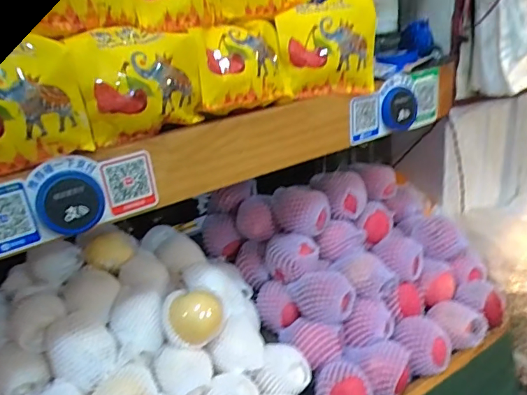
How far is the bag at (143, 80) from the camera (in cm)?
60.6
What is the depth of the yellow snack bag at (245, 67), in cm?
68.4
